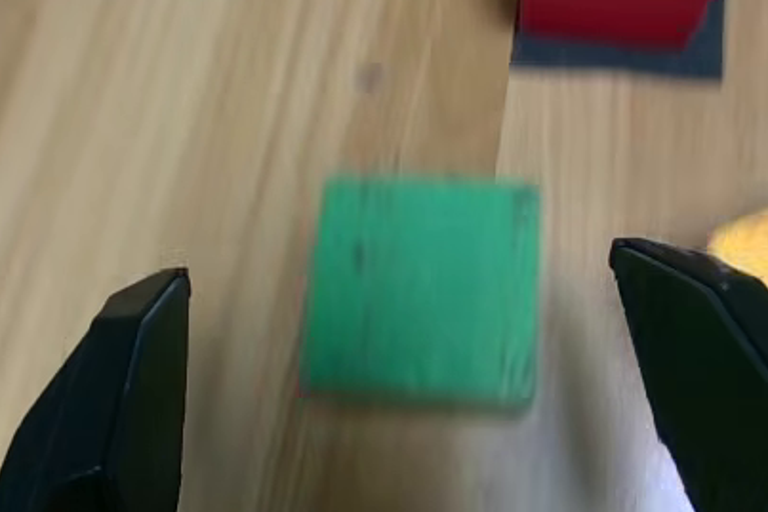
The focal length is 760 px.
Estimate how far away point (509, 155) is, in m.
0.188
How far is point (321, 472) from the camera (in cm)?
17.1
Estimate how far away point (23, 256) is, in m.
0.205
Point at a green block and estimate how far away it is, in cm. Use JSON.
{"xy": [422, 301], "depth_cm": 13.9}
